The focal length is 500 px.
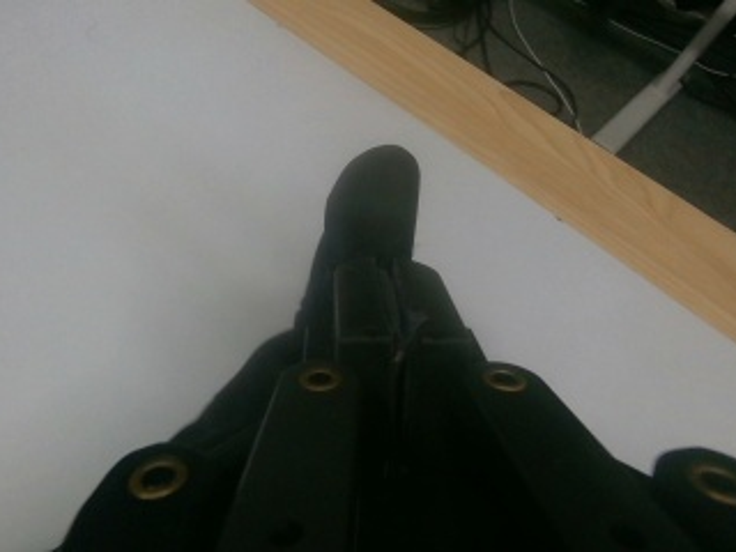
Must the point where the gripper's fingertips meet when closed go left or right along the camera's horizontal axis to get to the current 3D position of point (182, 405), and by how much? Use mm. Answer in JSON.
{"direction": "left", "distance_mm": 65}

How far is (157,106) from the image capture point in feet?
0.804

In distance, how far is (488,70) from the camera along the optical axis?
4.509 feet

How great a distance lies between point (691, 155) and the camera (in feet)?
4.387

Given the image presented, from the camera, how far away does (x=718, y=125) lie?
1420 millimetres

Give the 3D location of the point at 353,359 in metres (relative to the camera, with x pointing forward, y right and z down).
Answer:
(0.080, -0.002, 0.013)

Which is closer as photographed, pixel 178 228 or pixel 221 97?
pixel 178 228

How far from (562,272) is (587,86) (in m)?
1.378

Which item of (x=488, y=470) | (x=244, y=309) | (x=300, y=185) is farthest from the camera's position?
(x=300, y=185)

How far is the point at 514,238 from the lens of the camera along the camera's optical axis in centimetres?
24.5

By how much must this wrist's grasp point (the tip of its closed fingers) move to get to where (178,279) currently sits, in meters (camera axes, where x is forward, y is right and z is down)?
(0.081, -0.076, -0.005)

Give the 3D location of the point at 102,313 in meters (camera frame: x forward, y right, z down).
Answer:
(0.181, -0.100, 0.014)

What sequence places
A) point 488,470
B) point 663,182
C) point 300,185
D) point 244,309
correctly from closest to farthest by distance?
point 488,470, point 244,309, point 300,185, point 663,182

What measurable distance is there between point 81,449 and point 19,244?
0.090m

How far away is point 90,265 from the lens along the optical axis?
190 mm

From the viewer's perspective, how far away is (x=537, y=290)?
23.0 cm

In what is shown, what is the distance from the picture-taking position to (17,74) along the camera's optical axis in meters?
0.239

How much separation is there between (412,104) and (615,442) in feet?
0.708

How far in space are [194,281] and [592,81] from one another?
1.510 meters

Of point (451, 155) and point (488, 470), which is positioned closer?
point (488, 470)

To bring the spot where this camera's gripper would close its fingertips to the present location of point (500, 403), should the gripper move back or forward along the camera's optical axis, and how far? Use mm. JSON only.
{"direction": "back", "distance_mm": 45}

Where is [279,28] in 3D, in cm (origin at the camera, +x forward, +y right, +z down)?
(29.6, -5.3, -14.9)

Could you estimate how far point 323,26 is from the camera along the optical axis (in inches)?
13.14

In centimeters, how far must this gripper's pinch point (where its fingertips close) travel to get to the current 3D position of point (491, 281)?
12.7

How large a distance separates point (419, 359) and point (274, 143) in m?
0.193

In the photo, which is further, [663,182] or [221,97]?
[663,182]

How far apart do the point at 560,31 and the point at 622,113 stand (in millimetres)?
372
